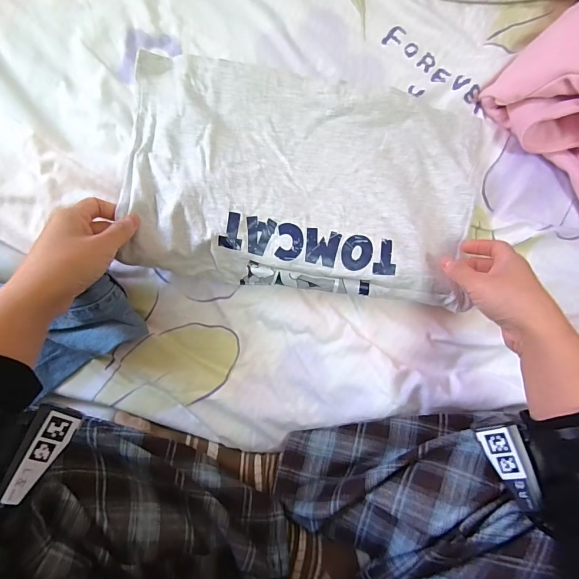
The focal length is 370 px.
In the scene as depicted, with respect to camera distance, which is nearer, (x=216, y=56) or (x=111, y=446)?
(x=111, y=446)

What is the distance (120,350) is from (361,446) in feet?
0.923

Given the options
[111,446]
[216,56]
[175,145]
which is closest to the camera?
[111,446]

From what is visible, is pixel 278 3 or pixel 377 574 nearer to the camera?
pixel 377 574

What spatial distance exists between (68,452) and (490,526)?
358 millimetres

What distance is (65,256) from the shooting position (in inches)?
11.23

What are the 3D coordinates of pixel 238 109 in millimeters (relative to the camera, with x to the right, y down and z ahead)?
(-58, -204, 419)

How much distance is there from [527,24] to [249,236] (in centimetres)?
45.1

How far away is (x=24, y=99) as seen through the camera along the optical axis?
16.06 inches

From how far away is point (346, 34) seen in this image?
0.450 meters

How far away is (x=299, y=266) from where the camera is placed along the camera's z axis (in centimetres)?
38.1

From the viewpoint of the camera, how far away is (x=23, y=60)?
410 mm

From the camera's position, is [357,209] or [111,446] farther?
[357,209]

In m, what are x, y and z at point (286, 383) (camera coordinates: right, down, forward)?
(-0.003, 0.106, 0.419)

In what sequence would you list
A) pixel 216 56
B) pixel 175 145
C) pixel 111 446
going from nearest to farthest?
1. pixel 111 446
2. pixel 175 145
3. pixel 216 56

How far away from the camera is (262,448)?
43.0 cm

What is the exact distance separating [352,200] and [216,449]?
0.318 m

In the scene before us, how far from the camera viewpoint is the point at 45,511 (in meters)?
0.270

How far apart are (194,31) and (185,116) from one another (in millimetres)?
117

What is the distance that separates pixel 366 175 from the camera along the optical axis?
419 millimetres

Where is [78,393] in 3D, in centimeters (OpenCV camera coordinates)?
(-22.5, 11.0, 39.4)

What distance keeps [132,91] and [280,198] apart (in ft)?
0.729

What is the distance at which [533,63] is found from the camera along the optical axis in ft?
1.352
